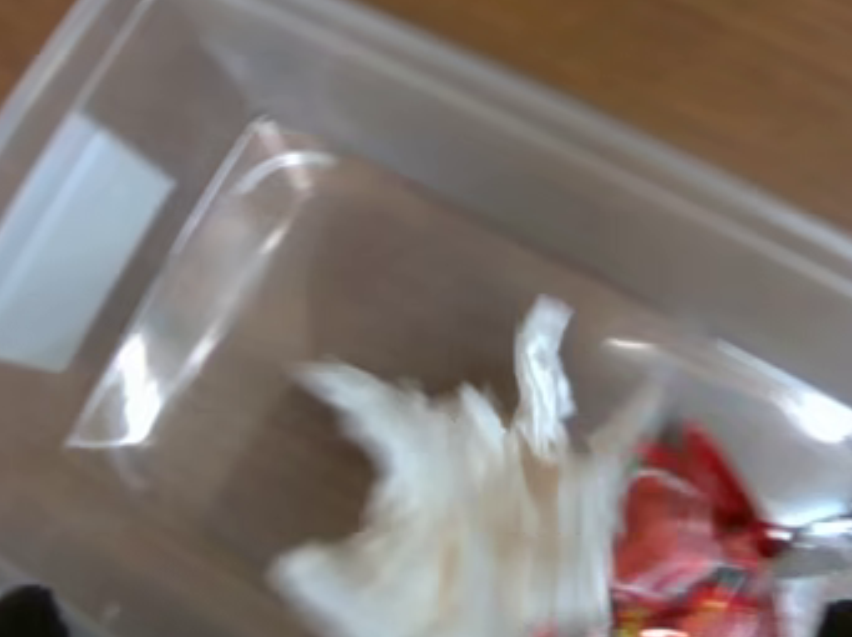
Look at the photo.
In the left-right direction, the small white scrap at pixel (469, 571) is displaced from the claw by 0.9 cm to the right.
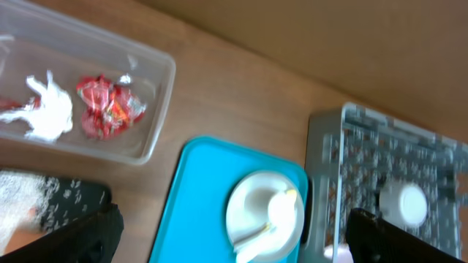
In the left-right direction, the small white scrap at pixel (47, 119) is displaced from the claw by 29.1 cm to the left.
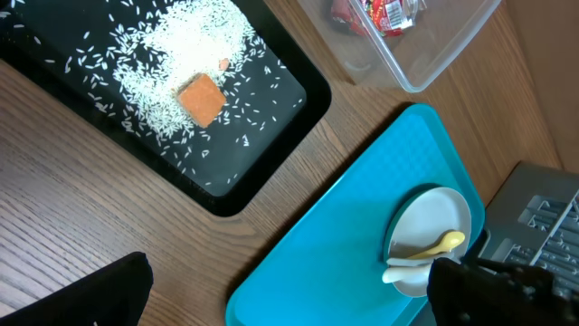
In the left-right direction, the black tray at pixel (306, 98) is displaced from the claw by 1.9 cm to the right.
